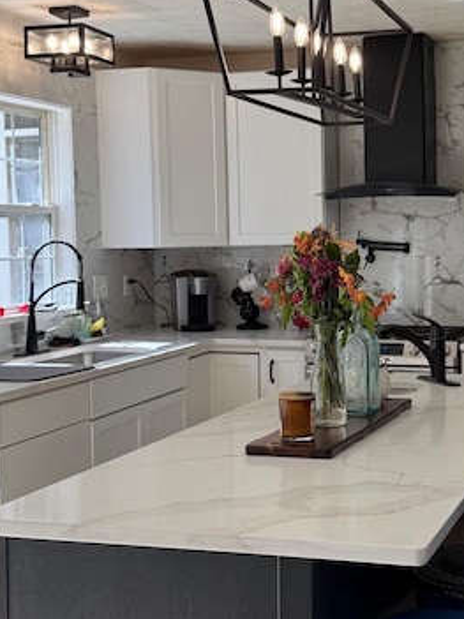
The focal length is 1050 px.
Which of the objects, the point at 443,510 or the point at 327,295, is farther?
the point at 327,295

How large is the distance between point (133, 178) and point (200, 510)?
373 cm

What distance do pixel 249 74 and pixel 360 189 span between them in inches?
36.7

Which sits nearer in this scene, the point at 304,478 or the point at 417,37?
the point at 304,478

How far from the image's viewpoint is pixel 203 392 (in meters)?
5.46

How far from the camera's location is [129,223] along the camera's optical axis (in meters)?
5.57

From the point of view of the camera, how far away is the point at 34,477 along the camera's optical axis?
13.0 ft

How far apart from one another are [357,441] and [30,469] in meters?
1.69

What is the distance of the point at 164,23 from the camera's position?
5.13 meters

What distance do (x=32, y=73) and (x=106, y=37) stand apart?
63 cm

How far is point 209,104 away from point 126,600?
160 inches

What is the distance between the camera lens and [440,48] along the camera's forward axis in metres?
5.50

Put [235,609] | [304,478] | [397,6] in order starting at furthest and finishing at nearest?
[397,6], [304,478], [235,609]

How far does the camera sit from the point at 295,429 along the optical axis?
2.56 metres

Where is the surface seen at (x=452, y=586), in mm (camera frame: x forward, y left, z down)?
(2320, -491, 617)

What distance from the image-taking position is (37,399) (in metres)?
3.96

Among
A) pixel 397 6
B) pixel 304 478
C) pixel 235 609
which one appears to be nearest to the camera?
pixel 235 609

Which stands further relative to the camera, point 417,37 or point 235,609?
point 417,37

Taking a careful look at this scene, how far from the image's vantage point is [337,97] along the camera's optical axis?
2.66 meters

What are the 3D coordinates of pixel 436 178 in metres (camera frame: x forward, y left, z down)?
(5.48, -1.08, -0.69)

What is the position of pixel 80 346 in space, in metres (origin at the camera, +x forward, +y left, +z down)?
(5.13, 0.71, 0.17)

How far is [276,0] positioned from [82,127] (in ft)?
4.77

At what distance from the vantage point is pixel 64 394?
414 centimetres
